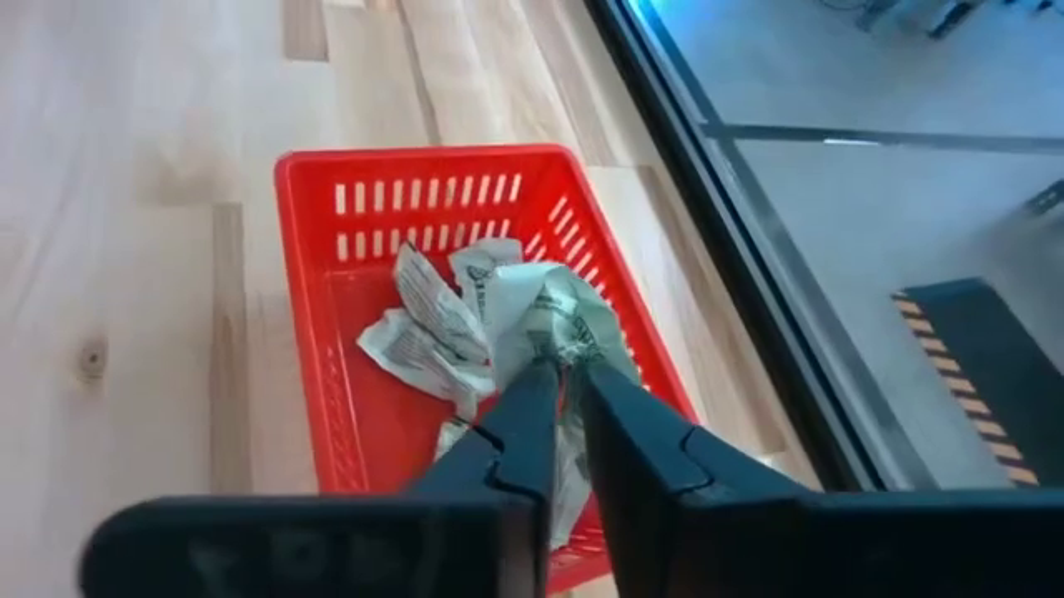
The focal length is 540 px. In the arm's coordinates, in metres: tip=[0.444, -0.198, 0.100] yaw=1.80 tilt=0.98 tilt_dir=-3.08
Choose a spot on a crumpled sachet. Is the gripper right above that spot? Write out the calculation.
Crumpled sachet: at (552, 313)
Where the gripper would land: (485, 510)
Error right in the image ≈ -0.009 m (as if seen from straight overhead; perspective puts the point's pixel right of the landing spot)
Error up in the image ≈ 0.009 m
Image right, in the arm's axes = (cos(yaw), sin(yaw)) = (cos(1.80), sin(1.80)) = (-0.227, 0.974)
Image up, in the arm's axes = (-sin(yaw), cos(yaw)) = (-0.974, -0.227)
Move = error right * image right + error up * image up = -0.009 * (-0.227, 0.974) + 0.009 * (-0.974, -0.227) = (-0.007, -0.011) m
New position = tip + move = (0.444, -0.198) + (-0.007, -0.011) = (0.437, -0.209) m
Distance to move = sqrt((-0.007)^2 + (-0.011)^2) = 0.013 m
Lined up (within 0.02 m)? 0.013 < 0.02, so yes
